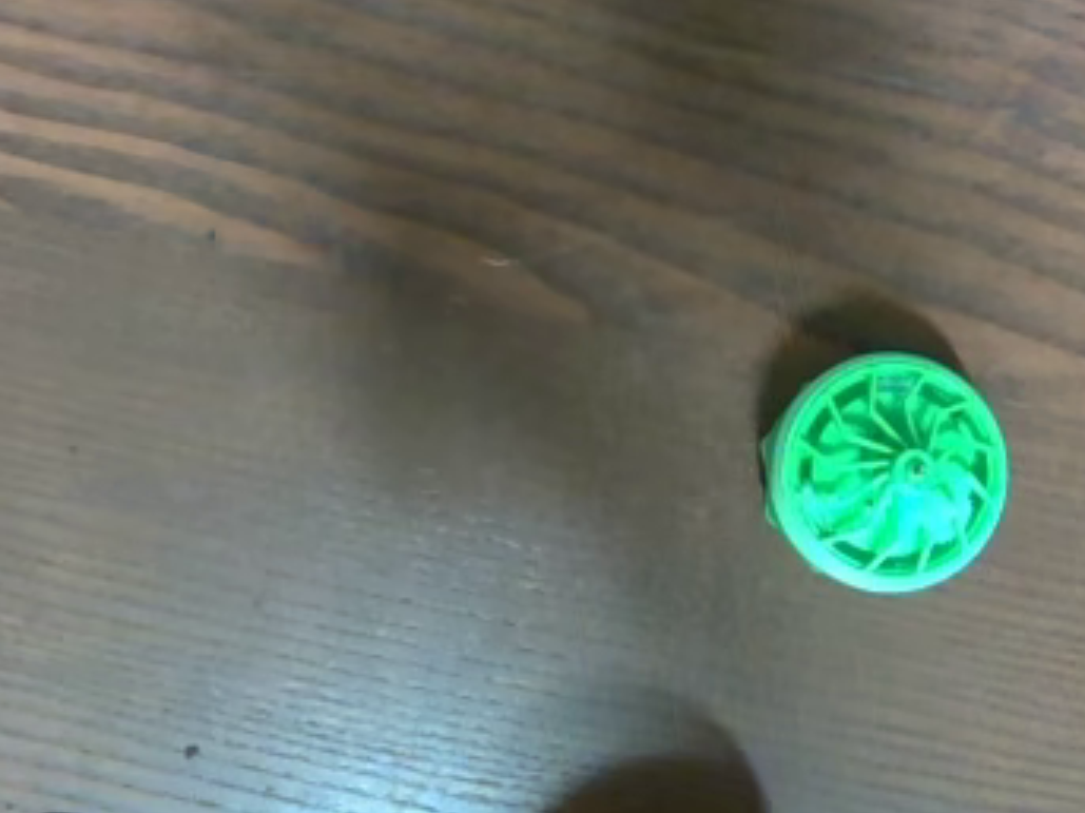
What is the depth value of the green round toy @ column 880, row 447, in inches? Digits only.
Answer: 8.7
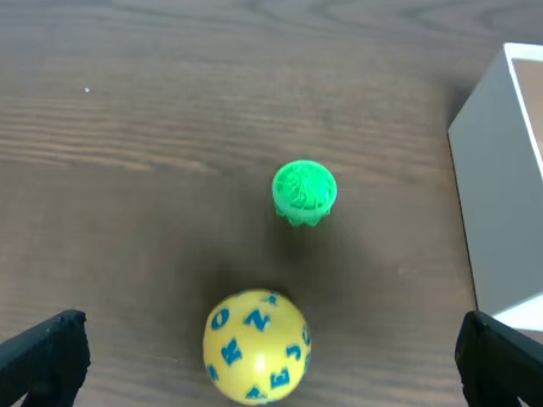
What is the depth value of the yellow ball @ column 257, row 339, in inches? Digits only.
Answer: 8.4
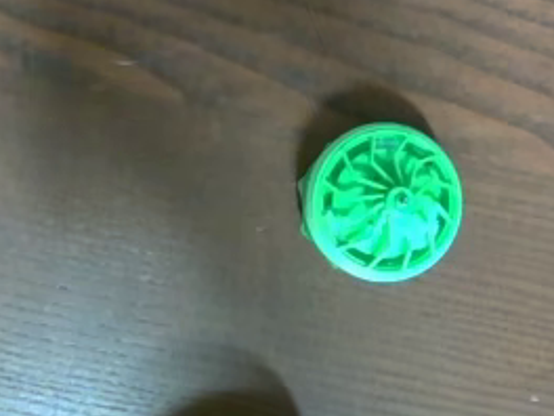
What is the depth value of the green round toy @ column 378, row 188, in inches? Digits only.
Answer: 8.7
